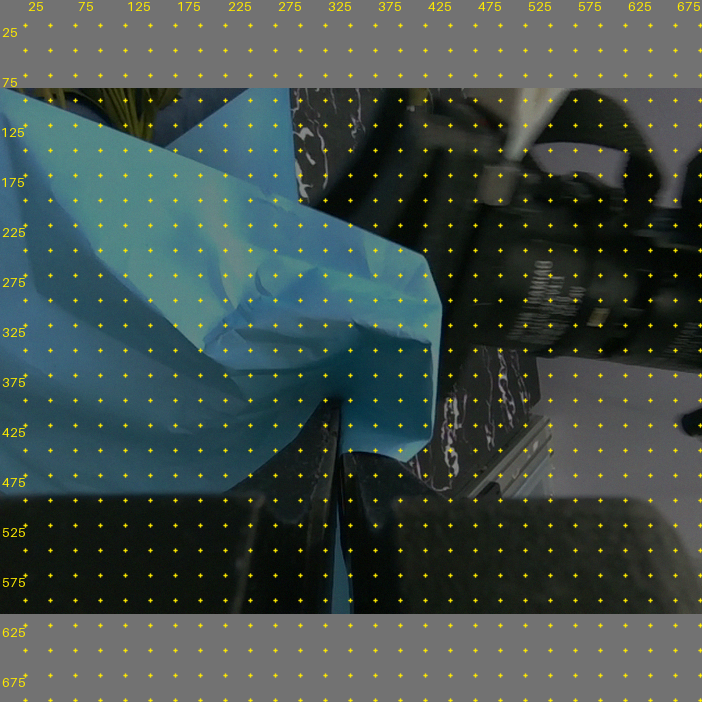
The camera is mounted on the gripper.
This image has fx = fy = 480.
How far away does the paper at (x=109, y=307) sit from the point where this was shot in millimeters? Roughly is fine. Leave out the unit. 121
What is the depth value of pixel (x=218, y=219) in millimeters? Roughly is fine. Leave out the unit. 120
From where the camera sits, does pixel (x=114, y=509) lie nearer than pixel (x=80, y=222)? Yes.
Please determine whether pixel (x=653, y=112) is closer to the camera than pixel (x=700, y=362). No.
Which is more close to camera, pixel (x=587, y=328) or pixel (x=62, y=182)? pixel (x=62, y=182)
